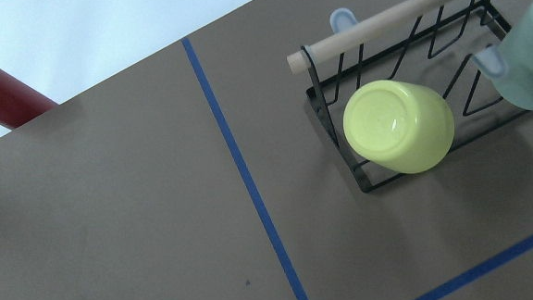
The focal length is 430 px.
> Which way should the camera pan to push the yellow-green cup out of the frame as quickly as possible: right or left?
left
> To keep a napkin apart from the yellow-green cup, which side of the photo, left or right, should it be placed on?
left
